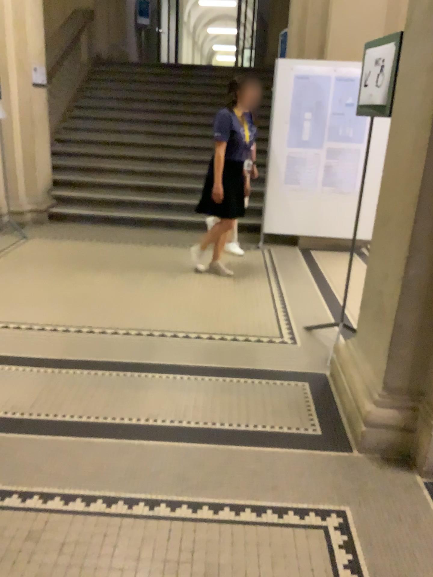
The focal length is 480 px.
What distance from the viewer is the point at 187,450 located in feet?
7.02

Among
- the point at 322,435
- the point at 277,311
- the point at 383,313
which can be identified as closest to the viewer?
the point at 383,313

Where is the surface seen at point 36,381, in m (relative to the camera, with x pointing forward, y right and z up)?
(2.64, -0.98, -0.54)

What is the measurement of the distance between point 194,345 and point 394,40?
2044 millimetres

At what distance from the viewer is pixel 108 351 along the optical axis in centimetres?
298

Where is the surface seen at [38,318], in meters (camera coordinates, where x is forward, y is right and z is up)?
(3.43, -1.26, -0.25)

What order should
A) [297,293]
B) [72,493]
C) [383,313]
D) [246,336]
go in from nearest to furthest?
[72,493]
[383,313]
[246,336]
[297,293]

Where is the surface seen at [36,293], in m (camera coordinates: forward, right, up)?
(3.88, -1.44, -0.09)

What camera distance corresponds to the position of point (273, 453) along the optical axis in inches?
84.7

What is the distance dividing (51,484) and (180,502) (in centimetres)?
52

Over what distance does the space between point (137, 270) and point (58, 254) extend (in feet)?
3.01

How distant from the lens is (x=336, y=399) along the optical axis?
8.38 ft

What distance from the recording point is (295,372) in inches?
112

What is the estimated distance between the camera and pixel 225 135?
4.16 metres

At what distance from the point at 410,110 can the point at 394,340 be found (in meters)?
0.96

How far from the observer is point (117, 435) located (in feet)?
7.28

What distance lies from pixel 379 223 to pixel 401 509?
1.19 metres

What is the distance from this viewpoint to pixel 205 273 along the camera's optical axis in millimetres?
4500

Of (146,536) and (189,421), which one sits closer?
(146,536)

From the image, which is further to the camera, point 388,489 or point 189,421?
point 189,421

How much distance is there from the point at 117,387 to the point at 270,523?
3.77 ft

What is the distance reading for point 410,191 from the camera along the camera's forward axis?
78.8 inches

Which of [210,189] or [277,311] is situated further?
[210,189]
